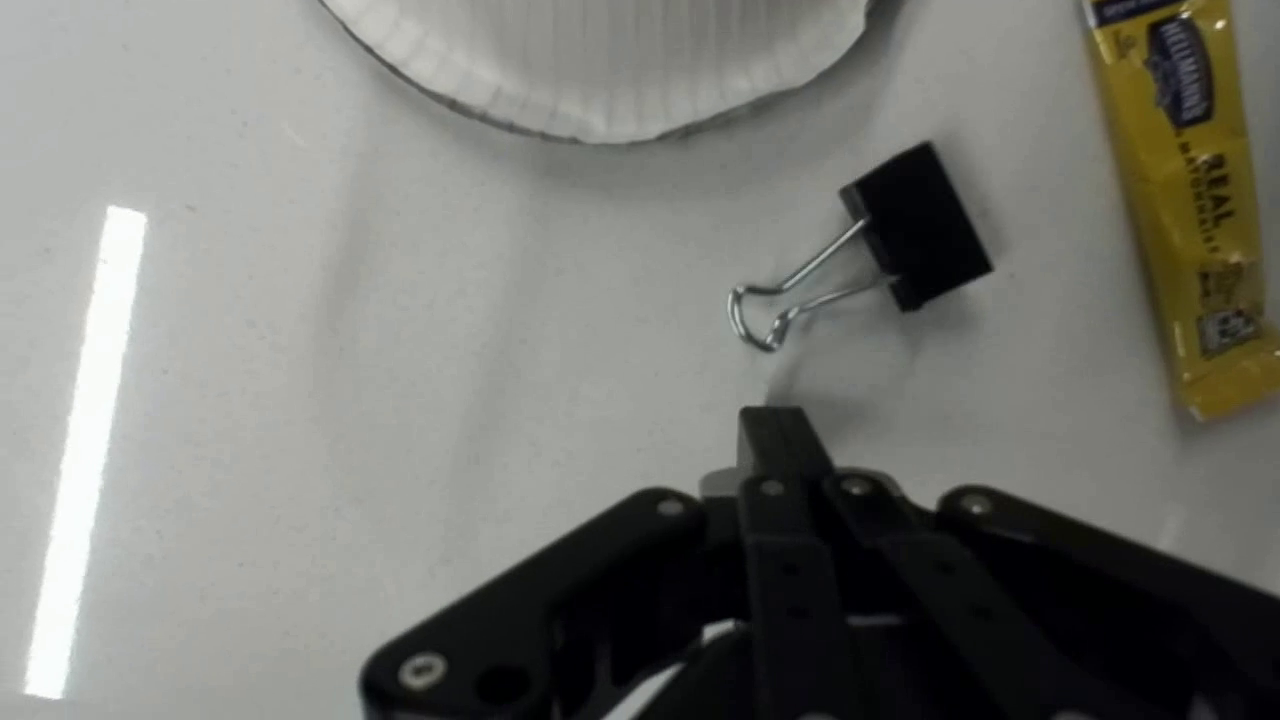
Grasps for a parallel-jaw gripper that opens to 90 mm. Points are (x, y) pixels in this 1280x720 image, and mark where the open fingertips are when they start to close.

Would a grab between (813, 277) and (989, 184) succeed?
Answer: Yes

